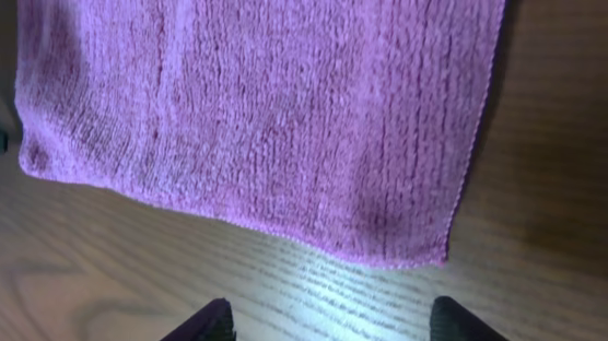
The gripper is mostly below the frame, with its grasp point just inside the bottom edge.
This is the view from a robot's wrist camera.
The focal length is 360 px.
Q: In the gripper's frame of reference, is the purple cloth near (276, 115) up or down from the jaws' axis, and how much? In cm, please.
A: 3.9 up
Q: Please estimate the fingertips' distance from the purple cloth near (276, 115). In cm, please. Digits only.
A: 9.4
